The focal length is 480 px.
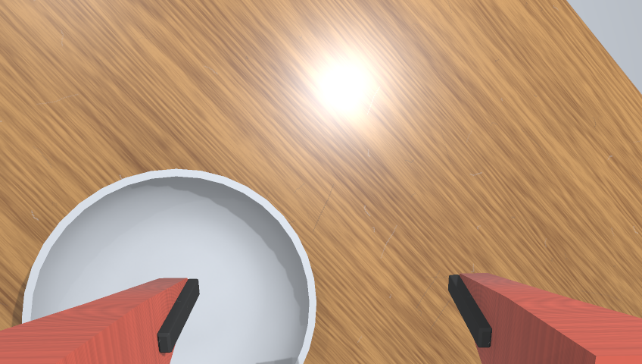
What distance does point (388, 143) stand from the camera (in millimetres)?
243

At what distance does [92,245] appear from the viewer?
202mm

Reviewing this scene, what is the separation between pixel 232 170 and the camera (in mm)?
228

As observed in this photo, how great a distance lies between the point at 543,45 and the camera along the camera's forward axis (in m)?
0.261

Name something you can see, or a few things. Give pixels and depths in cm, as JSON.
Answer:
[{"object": "bowl", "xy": [190, 242], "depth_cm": 21.9}]

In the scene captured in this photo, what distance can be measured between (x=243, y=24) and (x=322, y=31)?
39 millimetres

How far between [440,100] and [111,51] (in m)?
0.160

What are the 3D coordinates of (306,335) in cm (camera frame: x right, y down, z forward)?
(-0.6, 6.3, 19.9)

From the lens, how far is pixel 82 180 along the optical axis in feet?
0.705

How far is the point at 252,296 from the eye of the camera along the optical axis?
0.223 meters

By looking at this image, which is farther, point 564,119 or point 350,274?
point 564,119

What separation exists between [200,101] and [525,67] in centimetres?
17.1

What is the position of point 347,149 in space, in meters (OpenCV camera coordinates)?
(0.013, -0.016, 0.239)

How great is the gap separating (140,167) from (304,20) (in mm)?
105

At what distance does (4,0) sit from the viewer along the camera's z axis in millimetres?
212

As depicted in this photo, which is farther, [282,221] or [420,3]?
[420,3]

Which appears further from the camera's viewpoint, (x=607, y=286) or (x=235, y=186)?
(x=607, y=286)

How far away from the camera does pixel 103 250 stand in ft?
0.677
